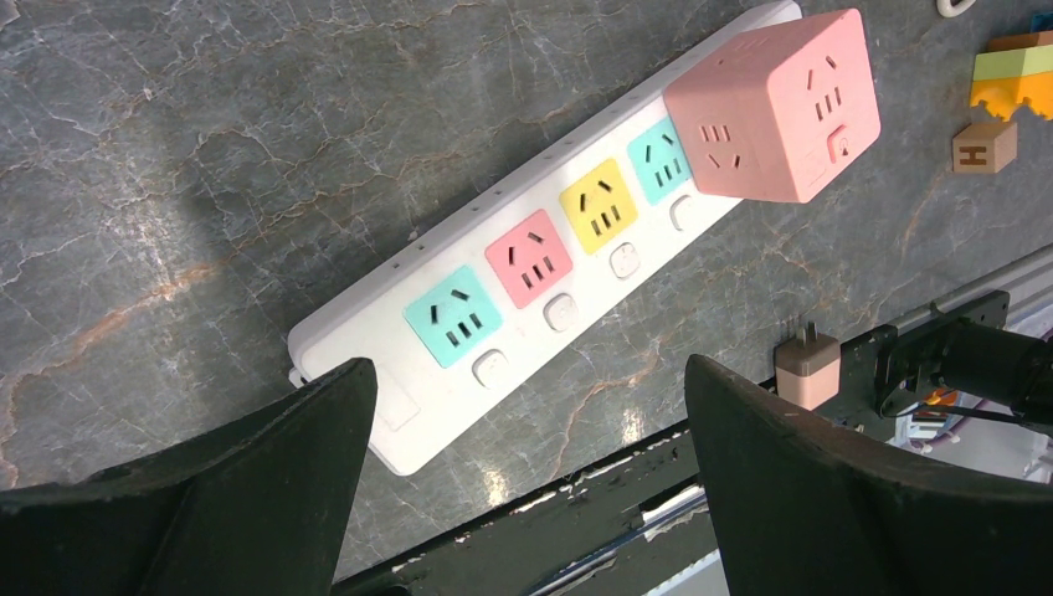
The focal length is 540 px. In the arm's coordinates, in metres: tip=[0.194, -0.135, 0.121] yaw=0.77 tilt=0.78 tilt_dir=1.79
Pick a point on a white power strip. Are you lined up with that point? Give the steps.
White power strip: pixel (488, 294)
Where the gripper would land if lowered vertically: (436, 303)
Gap right in the picture: about 0.023 m
Gap up in the picture: about 0.001 m
Picture right, in the arm's axes = (cos(yaw), sin(yaw)) = (cos(0.77), sin(0.77)) = (0.718, 0.696)
Picture up, in the arm's axes = (-sin(yaw), cos(yaw)) = (-0.696, 0.718)
Move = gap right * picture right + gap up * picture up = 0.023 * (0.718, 0.696) + 0.001 * (-0.696, 0.718) = (0.016, 0.017) m
New position = tip + move = (0.194, -0.135) + (0.016, 0.017) = (0.210, -0.118) m
Distance to move = sqrt(0.016^2 + 0.017^2) = 0.023 m
Lined up (within 0.02 m)? 0.023 >= 0.02, so no
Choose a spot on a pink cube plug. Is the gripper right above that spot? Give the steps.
Pink cube plug: pixel (772, 104)
Where the gripper would land if lowered vertically: (436, 303)
Gap right in the picture: about 0.118 m
Gap up in the picture: about 0.077 m
Picture right, in the arm's axes = (cos(yaw), sin(yaw)) = (cos(0.77), sin(0.77)) = (0.718, 0.696)
Picture up, in the arm's axes = (-sin(yaw), cos(yaw)) = (-0.696, 0.718)
Move = gap right * picture right + gap up * picture up = 0.118 * (0.718, 0.696) + 0.077 * (-0.696, 0.718) = (0.031, 0.137) m
New position = tip + move = (0.194, -0.135) + (0.031, 0.137) = (0.225, 0.002) m
Distance to move = sqrt(0.031^2 + 0.137^2) = 0.140 m
Lined up (within 0.02 m)? 0.140 >= 0.02, so no
